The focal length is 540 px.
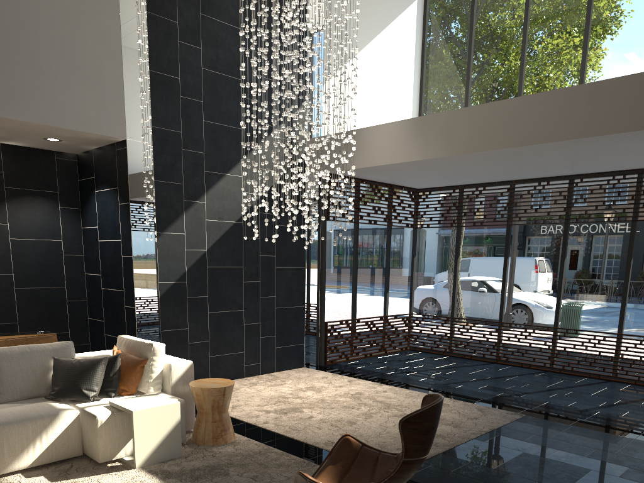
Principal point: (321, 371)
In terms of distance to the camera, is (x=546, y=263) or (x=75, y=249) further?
(x=546, y=263)

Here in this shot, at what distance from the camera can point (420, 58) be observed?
893 cm

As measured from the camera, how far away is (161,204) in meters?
6.10

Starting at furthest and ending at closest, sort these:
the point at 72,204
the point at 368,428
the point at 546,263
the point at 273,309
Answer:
the point at 546,263 > the point at 273,309 > the point at 72,204 > the point at 368,428

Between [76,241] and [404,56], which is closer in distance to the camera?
[76,241]

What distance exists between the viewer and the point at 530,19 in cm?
770

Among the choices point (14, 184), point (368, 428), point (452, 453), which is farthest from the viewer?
point (14, 184)

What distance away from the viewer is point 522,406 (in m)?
6.14

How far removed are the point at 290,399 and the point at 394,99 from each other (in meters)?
5.46

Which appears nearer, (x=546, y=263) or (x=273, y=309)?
(x=273, y=309)

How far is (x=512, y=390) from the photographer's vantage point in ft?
22.7

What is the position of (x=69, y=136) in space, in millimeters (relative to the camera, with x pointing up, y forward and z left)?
(2435, 5605, 2610)

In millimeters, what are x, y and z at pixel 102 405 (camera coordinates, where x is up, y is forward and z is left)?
(-272, 4315, 1749)

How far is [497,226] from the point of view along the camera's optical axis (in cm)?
845

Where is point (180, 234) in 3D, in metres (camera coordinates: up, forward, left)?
(1.60, 6.32, 1.65)

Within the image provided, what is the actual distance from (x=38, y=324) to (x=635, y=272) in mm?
7666

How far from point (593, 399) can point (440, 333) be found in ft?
10.6

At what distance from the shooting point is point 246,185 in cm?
688

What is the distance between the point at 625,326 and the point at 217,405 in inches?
228

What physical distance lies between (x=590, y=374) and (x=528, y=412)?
2.43m

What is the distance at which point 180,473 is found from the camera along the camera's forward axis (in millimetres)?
4057

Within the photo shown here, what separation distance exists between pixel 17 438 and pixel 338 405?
10.4 ft

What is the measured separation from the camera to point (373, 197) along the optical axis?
340 inches
